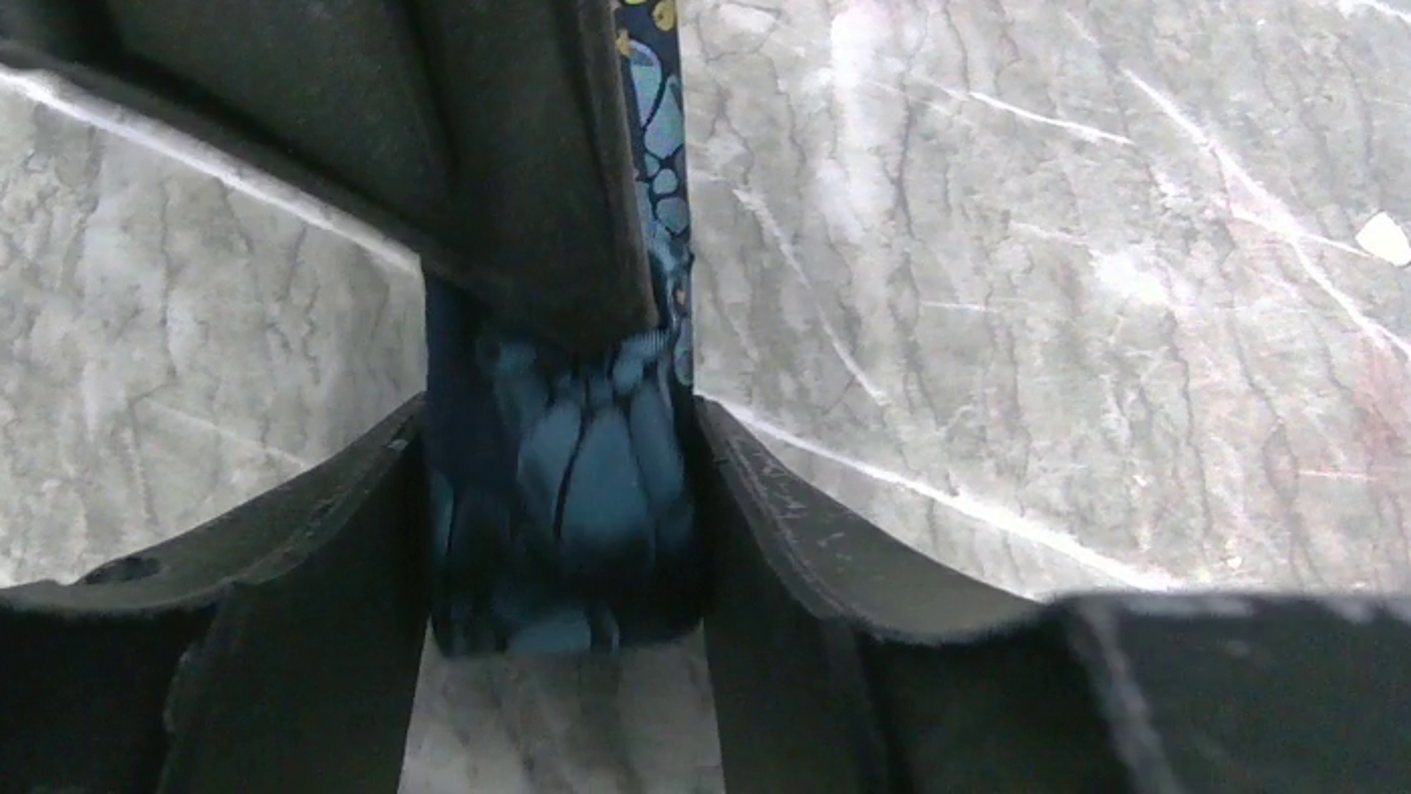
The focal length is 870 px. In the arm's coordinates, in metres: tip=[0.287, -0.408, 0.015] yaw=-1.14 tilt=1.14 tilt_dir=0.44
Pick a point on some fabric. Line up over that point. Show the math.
Fabric: at (561, 502)
Spot straight below the gripper: (568, 417)
Gap right in the picture ≈ 0.001 m
Gap up in the picture ≈ -0.016 m
Picture right, in the arm's axes = (cos(yaw), sin(yaw)) = (cos(-1.14), sin(-1.14)) = (0.418, -0.909)
Picture up, in the arm's axes = (-sin(yaw), cos(yaw)) = (0.909, 0.418)
Move = gap right × picture right + gap up × picture up = 0.001 × (0.418, -0.909) + (-0.016) × (0.909, 0.418) = (-0.014, -0.008) m
New position = tip + move = (0.287, -0.408) + (-0.014, -0.008) = (0.273, -0.416) m
Distance to move = √((-0.014)² + (-0.008)²) = 0.016 m
Lined up before the move (within 0.02 m)? 0.016 < 0.02, so yes
